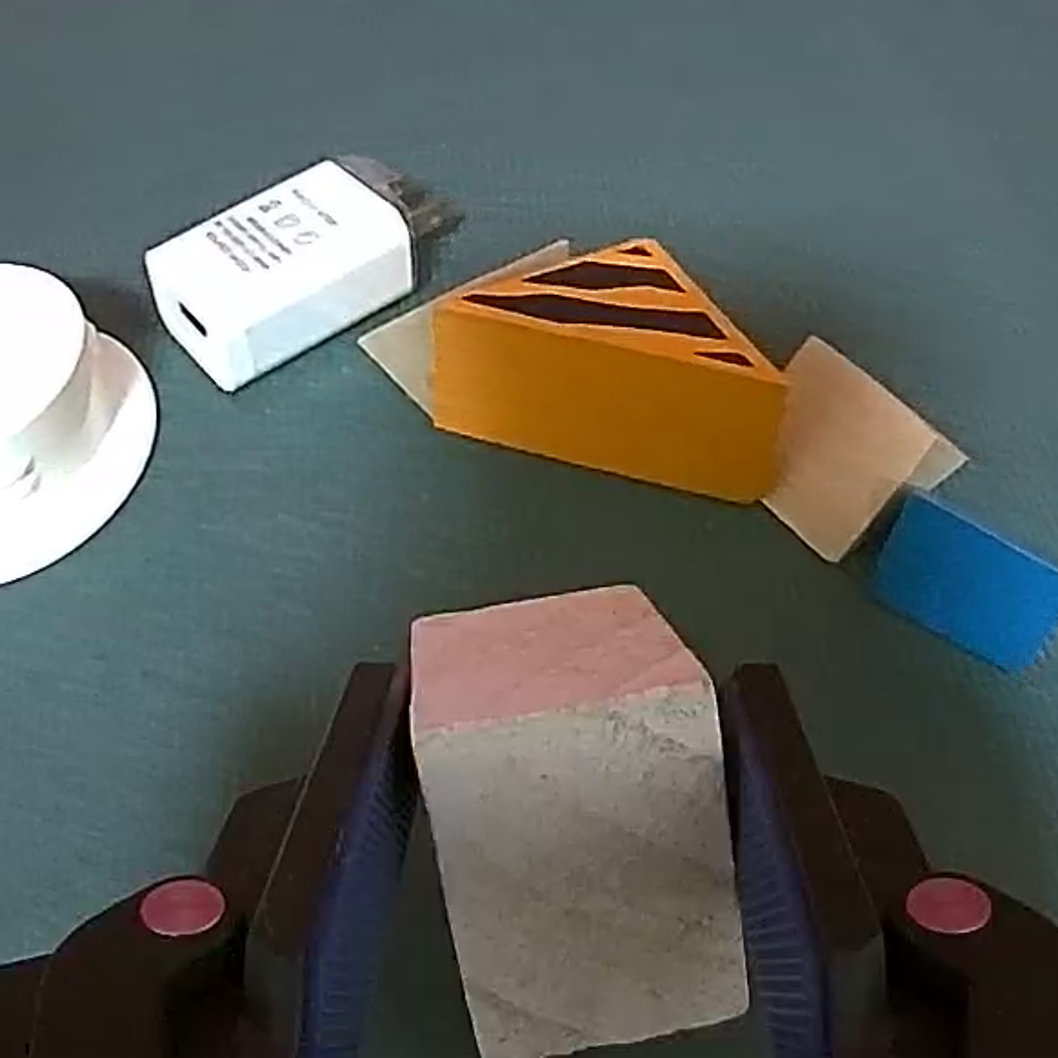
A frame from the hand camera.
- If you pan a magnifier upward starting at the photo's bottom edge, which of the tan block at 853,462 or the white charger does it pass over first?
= the tan block
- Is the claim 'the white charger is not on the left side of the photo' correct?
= no
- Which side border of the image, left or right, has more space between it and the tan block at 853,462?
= left
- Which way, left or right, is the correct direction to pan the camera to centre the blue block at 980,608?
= right
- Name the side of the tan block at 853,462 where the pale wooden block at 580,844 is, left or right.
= left
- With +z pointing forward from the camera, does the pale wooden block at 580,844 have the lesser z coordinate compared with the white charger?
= yes
